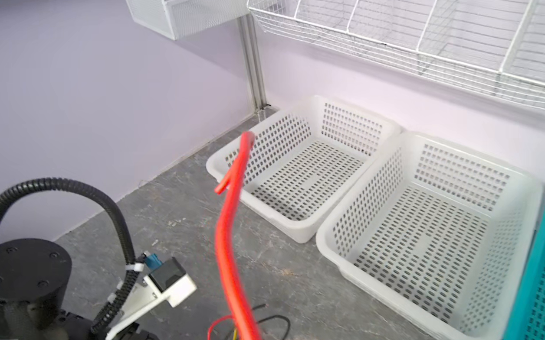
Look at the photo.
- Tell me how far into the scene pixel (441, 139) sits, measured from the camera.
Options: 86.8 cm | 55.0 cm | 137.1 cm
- 55.0 cm
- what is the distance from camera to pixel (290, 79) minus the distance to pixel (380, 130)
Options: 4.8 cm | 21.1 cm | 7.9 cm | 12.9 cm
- 21.1 cm
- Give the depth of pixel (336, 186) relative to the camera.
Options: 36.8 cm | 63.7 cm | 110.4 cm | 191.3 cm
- 63.7 cm
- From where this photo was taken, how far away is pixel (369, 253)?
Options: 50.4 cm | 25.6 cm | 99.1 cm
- 50.4 cm
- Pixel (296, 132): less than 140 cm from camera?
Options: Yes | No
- Yes
